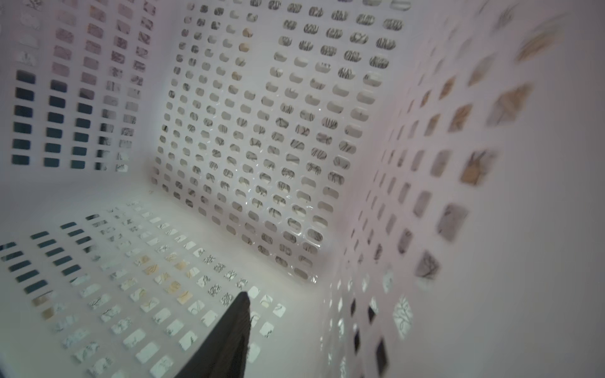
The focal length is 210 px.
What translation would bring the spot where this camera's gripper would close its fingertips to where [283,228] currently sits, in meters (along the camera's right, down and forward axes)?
(-0.011, -0.020, 0.063)

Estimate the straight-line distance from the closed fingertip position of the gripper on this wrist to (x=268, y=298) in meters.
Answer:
0.060

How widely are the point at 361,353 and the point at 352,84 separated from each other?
0.129 m

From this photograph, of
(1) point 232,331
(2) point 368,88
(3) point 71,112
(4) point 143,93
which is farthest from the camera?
(4) point 143,93

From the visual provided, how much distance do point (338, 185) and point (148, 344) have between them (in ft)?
0.452

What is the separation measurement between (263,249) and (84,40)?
18.9 cm

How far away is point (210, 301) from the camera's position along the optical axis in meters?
0.140

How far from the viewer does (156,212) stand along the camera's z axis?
0.188 m

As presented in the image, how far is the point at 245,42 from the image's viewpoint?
0.526 feet

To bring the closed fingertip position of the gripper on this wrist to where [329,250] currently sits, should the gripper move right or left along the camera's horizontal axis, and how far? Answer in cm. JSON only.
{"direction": "right", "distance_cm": 2.2}

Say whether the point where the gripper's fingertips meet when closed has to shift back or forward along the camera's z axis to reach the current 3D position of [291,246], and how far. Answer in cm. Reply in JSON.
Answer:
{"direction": "forward", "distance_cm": 6.1}

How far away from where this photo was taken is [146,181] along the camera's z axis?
211 mm

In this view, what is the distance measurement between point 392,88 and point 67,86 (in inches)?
8.72

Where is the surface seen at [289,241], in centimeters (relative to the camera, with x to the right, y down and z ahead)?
(-0.7, 3.9, 15.6)

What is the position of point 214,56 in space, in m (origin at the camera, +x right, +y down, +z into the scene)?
(-0.068, -0.097, 0.172)

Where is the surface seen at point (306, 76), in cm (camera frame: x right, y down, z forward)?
(0.5, -6.9, 14.4)

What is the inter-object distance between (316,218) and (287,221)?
2.2 cm

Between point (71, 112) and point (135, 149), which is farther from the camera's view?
point (135, 149)

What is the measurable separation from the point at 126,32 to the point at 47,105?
0.243 ft

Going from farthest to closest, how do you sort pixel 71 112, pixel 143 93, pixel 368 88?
pixel 143 93
pixel 71 112
pixel 368 88

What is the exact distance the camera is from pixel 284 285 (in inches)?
6.09

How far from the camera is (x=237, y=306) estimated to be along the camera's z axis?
8.3cm

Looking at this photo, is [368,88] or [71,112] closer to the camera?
[368,88]

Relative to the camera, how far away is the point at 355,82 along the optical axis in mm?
132

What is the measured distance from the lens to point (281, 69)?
0.493 feet

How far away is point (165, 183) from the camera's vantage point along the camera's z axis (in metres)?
0.201

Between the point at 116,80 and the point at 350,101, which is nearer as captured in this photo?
the point at 350,101
